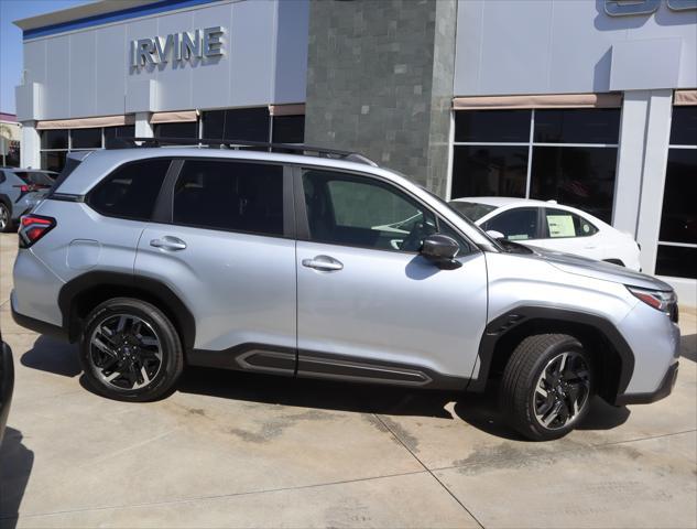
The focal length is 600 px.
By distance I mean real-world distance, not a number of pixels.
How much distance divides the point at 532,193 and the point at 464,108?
217 cm

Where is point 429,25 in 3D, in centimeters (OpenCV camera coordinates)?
(153, -447, 1120)

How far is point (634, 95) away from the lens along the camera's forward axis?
34.6 ft

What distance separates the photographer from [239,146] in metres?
4.58

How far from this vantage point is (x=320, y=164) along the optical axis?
418 centimetres

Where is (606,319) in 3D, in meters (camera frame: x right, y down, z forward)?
(1.67, 0.35, 3.88)

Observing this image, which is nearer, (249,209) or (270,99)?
(249,209)

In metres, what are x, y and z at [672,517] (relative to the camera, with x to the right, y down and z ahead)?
(1.75, 1.36, 3.22)

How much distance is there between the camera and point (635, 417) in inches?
188

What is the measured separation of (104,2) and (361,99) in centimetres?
1010

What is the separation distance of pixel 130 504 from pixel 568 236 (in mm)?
6538

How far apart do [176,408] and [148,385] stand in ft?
0.86

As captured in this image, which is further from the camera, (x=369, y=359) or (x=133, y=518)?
(x=369, y=359)

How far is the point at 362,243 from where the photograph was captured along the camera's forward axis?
13.1 feet

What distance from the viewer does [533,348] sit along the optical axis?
3906 mm

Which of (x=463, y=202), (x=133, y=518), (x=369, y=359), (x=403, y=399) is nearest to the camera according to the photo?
(x=133, y=518)

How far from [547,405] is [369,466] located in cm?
131

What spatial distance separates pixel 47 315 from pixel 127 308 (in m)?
0.66

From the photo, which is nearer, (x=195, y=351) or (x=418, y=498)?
(x=418, y=498)

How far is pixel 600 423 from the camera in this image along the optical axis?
4.55 metres

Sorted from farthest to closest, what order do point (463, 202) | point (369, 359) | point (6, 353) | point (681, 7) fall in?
point (681, 7), point (463, 202), point (369, 359), point (6, 353)

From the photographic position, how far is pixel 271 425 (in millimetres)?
4039

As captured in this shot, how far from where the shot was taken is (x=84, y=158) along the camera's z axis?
4.54m
